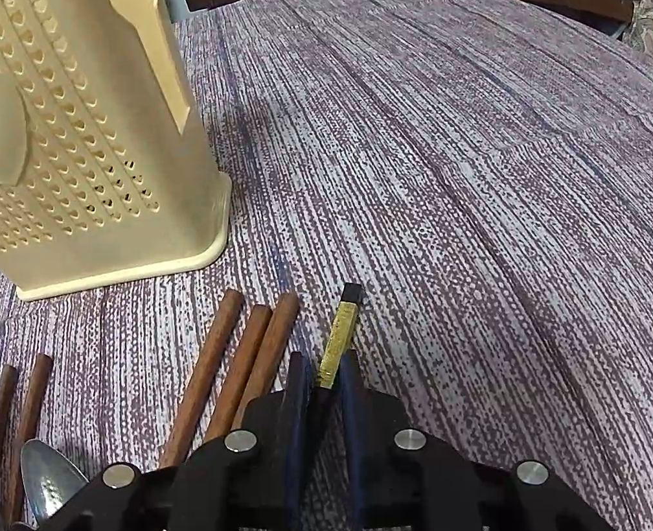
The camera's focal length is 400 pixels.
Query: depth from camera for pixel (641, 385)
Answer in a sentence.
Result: By my estimate, pixel (641, 385) is 10.4 centimetres from the camera.
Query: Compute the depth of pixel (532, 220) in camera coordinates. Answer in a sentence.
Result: The range from the camera to pixel (532, 220) is 15.5 centimetres.
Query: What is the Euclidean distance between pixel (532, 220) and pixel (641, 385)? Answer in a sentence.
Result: Pixel (532, 220) and pixel (641, 385) sit about 8.4 centimetres from each other.
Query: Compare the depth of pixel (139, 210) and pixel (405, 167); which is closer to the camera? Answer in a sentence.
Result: Of pixel (139, 210) and pixel (405, 167), nearest the camera position is pixel (139, 210).
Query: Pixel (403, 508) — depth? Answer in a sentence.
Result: Pixel (403, 508) is at a depth of 6.4 centimetres.
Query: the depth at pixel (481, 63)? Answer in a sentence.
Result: Pixel (481, 63) has a depth from the camera of 24.4 centimetres.
